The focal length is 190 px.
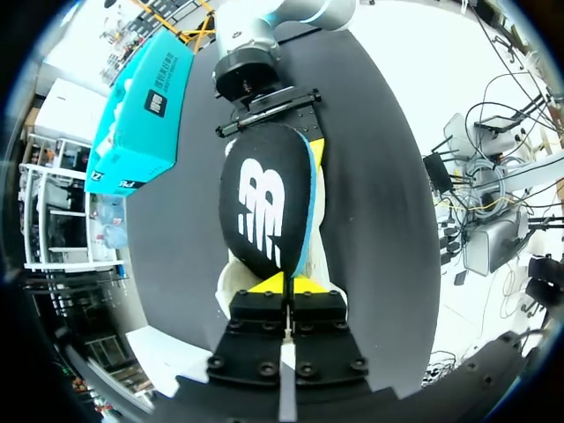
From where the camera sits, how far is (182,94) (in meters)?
0.347

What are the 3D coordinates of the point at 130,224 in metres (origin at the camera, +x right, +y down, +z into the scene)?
(-0.450, 0.049, 0.396)

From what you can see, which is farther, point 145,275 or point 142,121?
point 145,275

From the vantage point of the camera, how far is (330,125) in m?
0.236

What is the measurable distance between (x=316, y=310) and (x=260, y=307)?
0.026m

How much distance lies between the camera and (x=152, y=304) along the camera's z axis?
1.146 ft

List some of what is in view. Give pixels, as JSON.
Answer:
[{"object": "shoe", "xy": [231, 280]}, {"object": "black insole", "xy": [265, 203]}]

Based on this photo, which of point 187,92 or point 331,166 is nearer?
point 331,166

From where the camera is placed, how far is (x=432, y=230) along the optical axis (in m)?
0.184

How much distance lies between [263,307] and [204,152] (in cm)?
30.6

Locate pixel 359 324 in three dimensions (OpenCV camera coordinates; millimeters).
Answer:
(101, 161, 203)

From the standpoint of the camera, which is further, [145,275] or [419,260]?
[145,275]

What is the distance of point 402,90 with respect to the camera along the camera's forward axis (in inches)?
34.15

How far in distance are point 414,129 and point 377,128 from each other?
82.9 cm

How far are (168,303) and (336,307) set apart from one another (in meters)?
0.425

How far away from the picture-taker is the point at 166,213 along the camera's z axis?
1.082ft

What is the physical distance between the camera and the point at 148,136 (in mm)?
257

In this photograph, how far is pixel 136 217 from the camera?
1.259 ft
